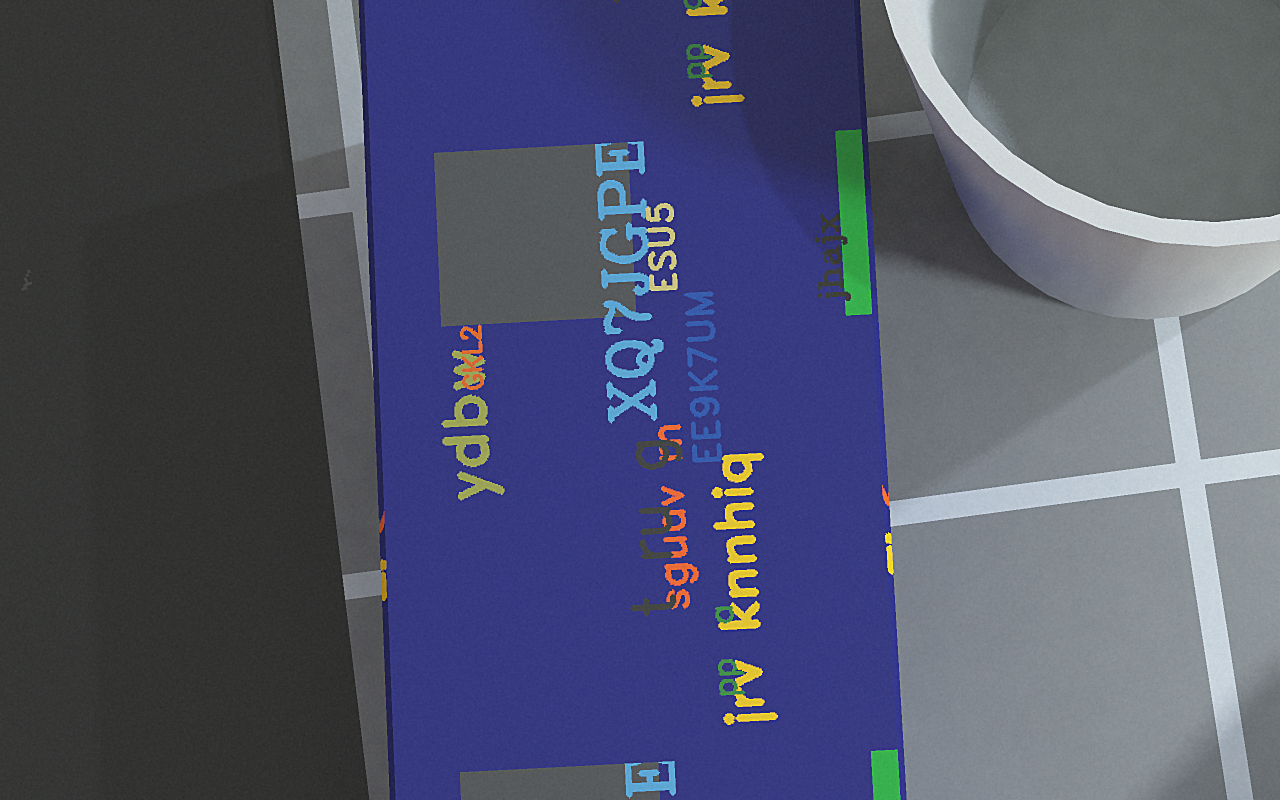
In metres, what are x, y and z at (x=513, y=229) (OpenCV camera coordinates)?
(-0.016, -0.022, 0.598)

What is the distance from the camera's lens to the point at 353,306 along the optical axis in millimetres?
675

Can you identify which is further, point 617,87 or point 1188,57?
point 1188,57

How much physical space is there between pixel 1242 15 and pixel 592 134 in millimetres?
121

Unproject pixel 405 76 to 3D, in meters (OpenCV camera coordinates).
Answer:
(-0.030, -0.042, 0.602)

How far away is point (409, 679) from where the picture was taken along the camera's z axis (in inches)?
23.17

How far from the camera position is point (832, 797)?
23.00 inches

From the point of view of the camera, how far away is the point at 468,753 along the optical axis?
0.587m

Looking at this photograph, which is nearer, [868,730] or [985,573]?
[868,730]

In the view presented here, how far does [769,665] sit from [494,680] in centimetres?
3.5

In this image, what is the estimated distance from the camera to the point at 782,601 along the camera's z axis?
589 millimetres

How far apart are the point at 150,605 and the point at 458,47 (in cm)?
11.2

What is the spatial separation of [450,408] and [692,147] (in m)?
0.046

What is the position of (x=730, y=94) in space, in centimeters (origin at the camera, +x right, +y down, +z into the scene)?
(1.2, -3.9, 60.0)

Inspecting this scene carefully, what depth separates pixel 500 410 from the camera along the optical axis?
0.594 meters

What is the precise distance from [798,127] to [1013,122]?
0.081m

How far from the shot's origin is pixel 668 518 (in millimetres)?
591

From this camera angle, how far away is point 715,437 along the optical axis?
59.3 cm

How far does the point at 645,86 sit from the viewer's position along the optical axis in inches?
23.66

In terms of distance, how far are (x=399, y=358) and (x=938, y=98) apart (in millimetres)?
79
